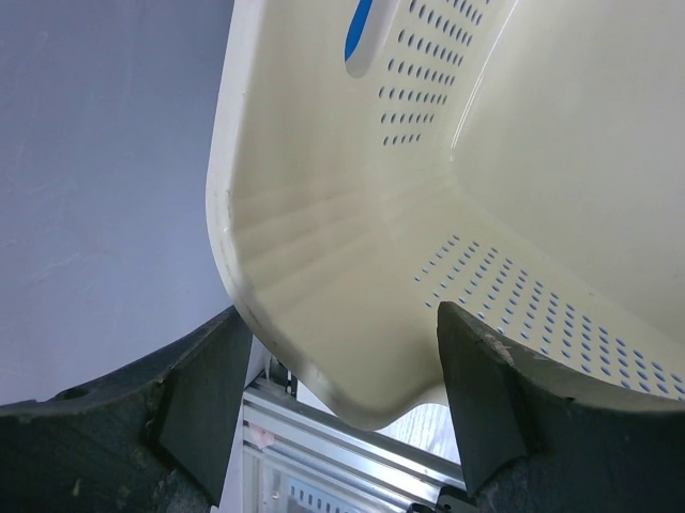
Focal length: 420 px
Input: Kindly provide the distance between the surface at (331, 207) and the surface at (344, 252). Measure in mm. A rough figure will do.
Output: 18 millimeters.
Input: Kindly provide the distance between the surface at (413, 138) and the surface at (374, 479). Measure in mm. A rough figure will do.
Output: 342 millimeters.
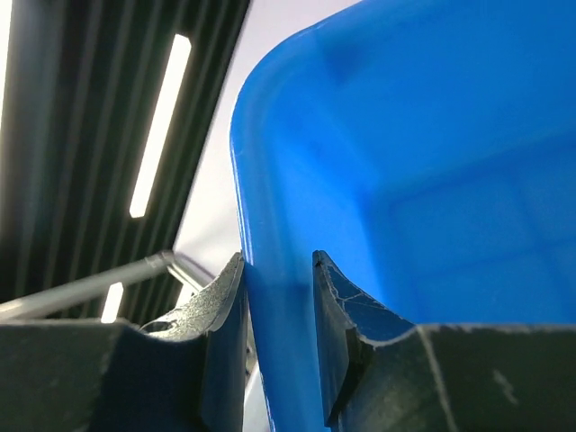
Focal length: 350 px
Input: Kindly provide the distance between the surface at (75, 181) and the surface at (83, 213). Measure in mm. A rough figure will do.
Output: 282 millimeters.
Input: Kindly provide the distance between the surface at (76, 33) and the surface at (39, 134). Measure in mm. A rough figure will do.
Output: 497 millimeters.
